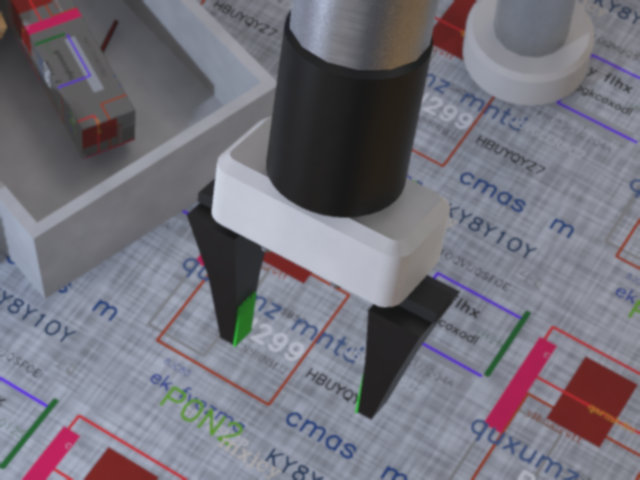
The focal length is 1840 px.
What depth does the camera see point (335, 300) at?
around 1.24 m
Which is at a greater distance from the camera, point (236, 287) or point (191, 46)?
point (191, 46)
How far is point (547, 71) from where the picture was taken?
around 1.31 m
